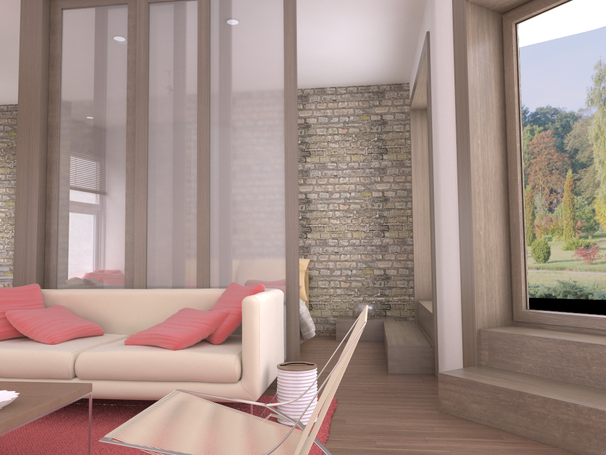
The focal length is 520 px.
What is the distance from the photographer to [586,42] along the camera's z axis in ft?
11.0

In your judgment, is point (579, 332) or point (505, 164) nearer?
point (579, 332)

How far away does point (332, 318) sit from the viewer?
673 centimetres

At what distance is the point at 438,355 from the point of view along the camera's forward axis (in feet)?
14.0

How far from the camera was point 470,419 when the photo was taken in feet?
10.2

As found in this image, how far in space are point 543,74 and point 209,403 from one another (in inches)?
120

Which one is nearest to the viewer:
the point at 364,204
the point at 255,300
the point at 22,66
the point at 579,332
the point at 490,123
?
the point at 255,300

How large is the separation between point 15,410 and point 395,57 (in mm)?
5179

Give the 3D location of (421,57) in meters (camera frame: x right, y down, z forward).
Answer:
(1.11, -1.58, 4.89)

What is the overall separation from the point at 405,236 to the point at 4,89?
5.57m

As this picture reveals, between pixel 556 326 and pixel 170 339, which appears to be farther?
pixel 556 326

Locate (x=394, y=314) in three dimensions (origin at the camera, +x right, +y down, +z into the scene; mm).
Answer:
(1155, 1096, 6632)

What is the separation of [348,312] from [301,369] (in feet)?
12.4

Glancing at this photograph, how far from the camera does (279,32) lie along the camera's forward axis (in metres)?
4.12

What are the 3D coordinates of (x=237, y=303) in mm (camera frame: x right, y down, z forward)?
(-425, 490, 3408)

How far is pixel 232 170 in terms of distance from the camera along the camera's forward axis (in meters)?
4.10

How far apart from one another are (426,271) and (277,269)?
2747 mm

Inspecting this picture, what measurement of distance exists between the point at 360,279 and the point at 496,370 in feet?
11.2

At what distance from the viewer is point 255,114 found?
410 cm

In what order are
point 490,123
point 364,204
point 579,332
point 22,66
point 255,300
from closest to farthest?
point 255,300, point 579,332, point 490,123, point 22,66, point 364,204

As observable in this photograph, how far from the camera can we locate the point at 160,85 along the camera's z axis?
4.28m

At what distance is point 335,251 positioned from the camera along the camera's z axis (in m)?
6.78

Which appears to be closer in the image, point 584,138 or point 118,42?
point 584,138
